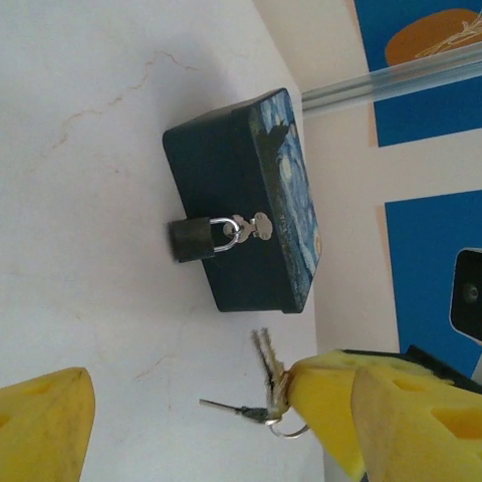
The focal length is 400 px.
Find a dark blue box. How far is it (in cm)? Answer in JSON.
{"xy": [245, 192], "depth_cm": 29.5}
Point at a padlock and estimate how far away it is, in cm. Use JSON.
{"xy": [196, 240], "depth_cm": 29.5}
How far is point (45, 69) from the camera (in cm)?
21.0
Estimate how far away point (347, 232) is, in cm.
74.5
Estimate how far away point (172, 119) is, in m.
0.323
